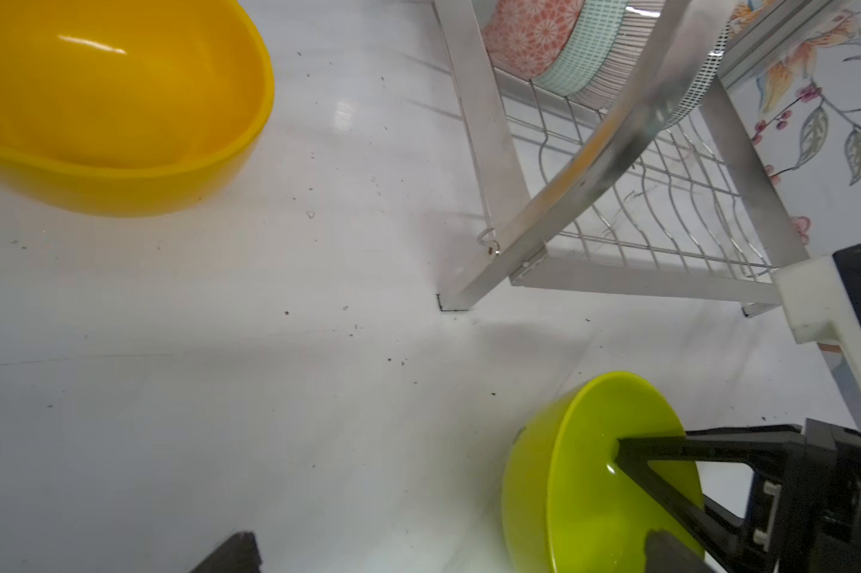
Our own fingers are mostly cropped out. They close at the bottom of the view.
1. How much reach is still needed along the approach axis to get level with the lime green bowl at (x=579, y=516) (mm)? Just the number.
91
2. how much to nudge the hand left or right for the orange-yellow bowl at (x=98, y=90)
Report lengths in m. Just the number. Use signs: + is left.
0.147
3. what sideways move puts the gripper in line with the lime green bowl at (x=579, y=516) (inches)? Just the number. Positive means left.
-2.8
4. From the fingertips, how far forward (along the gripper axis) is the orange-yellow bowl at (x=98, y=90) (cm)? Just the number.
13.4
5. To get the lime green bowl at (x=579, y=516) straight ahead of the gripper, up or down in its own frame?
down
